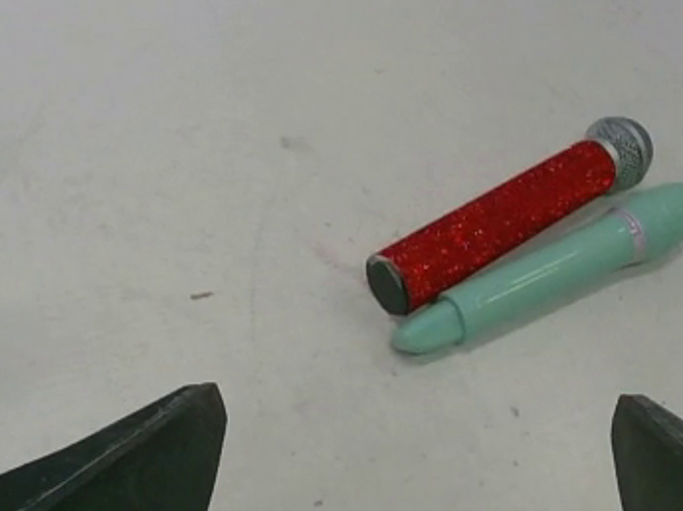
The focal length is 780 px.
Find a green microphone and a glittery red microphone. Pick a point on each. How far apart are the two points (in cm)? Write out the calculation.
Green microphone: pixel (652, 220), depth ~ 49.5 cm
Glittery red microphone: pixel (608, 161), depth ~ 51.2 cm
Offset in the image plane ~ 4.8 cm
Depth offset = 51.2 - 49.5 = 1.7 cm
Total distance = sqrt(offset in the image plane**2 + depth offset**2) = sqrt(4.8**2 + 1.7**2) = 5.1 cm
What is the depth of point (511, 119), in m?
0.568
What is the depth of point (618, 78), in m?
0.631
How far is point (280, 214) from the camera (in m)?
0.468
